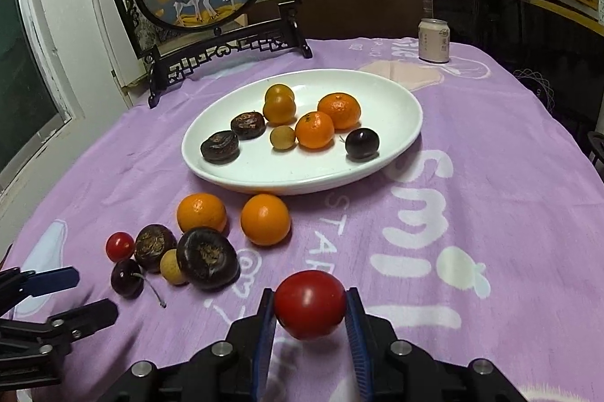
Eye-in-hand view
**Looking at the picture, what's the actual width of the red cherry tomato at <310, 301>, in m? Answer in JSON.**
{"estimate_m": 0.029}

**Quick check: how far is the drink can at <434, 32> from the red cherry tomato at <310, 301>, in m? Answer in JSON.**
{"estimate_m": 0.538}

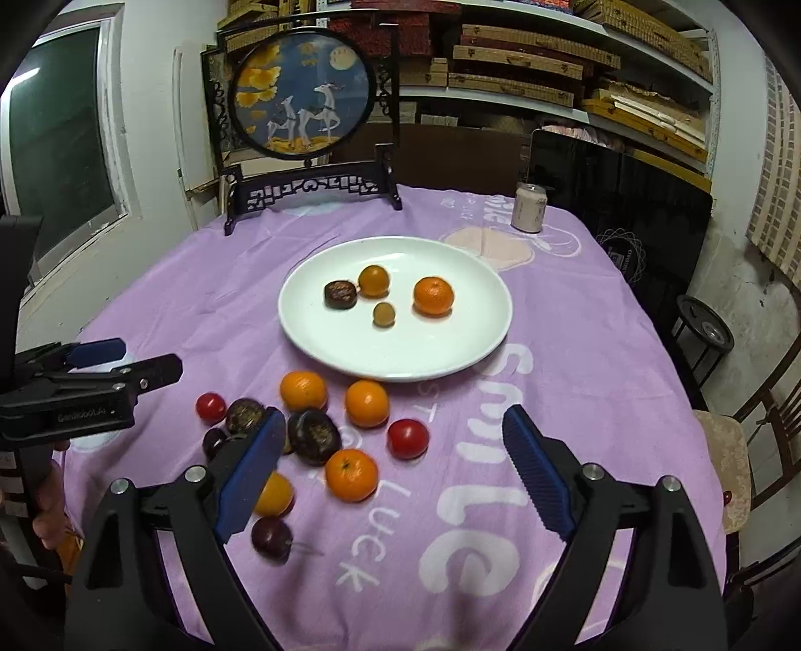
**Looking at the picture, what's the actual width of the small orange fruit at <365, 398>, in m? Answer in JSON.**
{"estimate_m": 0.034}

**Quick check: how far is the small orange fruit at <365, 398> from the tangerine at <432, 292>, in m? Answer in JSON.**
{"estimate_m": 0.143}

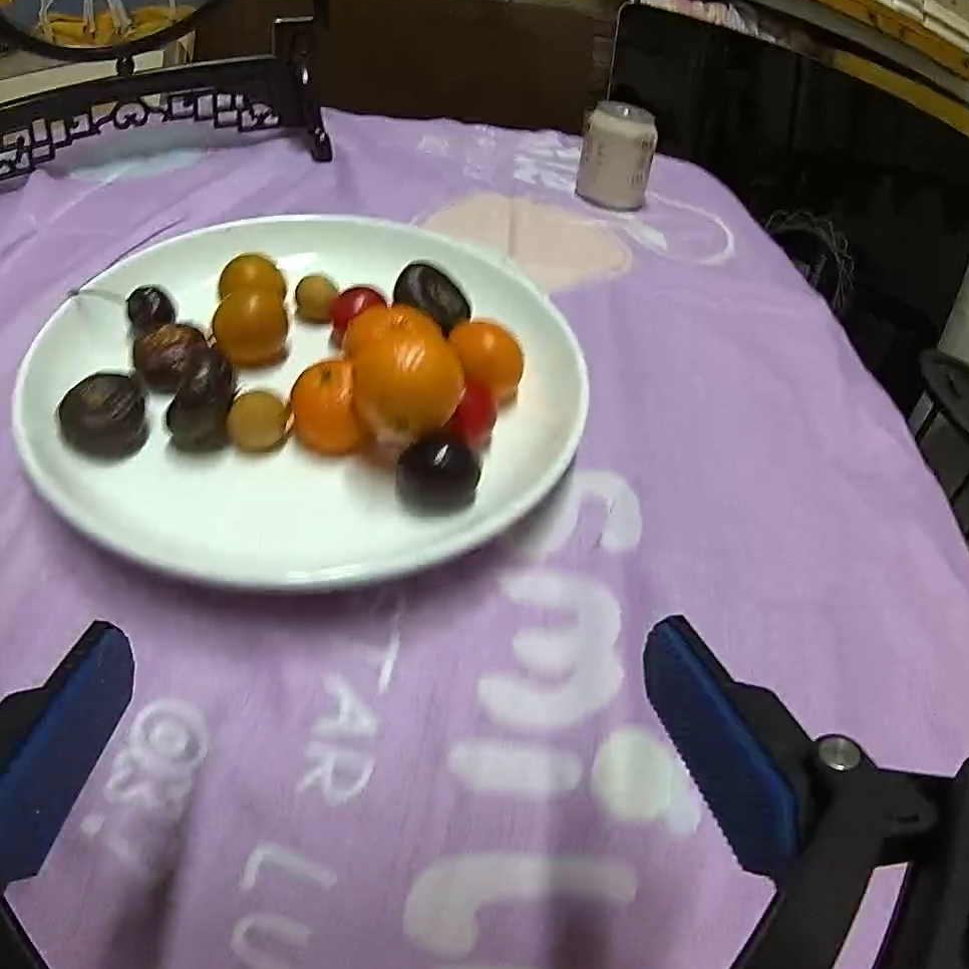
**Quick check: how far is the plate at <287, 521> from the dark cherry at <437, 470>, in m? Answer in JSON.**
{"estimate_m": 0.059}

